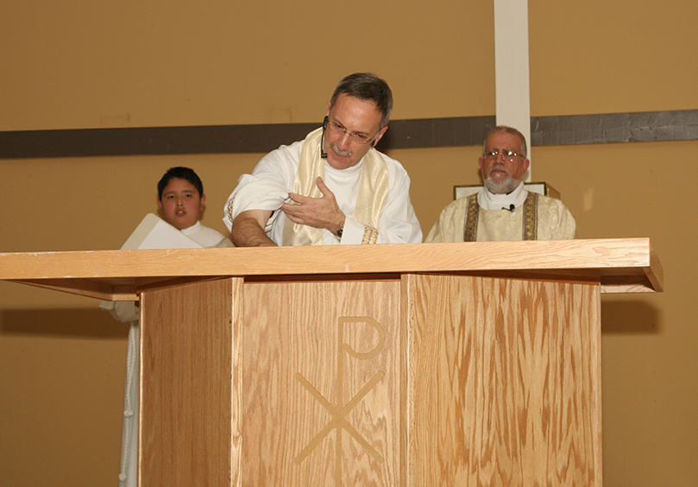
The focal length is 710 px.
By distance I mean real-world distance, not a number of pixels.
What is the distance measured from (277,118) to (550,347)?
14.3 ft

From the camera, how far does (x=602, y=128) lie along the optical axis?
5.27 m

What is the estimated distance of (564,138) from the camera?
529 cm

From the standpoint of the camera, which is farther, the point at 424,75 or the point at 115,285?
the point at 424,75

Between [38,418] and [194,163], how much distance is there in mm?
2392

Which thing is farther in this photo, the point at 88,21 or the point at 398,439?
the point at 88,21

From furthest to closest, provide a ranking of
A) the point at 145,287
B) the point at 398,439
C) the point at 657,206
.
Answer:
the point at 657,206
the point at 145,287
the point at 398,439

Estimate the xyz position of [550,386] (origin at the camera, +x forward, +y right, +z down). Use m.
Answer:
(1.58, 0.45, 0.32)

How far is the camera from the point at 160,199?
15.1 ft

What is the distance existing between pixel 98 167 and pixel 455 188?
9.94 feet

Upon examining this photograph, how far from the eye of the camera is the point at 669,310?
16.8ft

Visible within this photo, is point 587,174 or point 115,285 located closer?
point 115,285

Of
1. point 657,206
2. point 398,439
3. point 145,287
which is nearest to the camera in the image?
point 398,439

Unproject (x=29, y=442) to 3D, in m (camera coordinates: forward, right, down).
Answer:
(5.68, -2.55, 1.59)

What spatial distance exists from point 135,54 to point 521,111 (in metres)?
3.17

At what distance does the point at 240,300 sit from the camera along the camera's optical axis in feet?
4.98

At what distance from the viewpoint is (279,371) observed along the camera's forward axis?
1542 mm

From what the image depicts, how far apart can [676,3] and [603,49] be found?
612mm

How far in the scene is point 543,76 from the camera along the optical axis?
538 centimetres

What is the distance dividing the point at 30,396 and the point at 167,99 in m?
2.64

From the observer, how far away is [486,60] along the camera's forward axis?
5.48 meters

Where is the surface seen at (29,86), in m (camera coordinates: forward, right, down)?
(6.01, -2.70, -1.32)

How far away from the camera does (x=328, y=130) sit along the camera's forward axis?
279cm
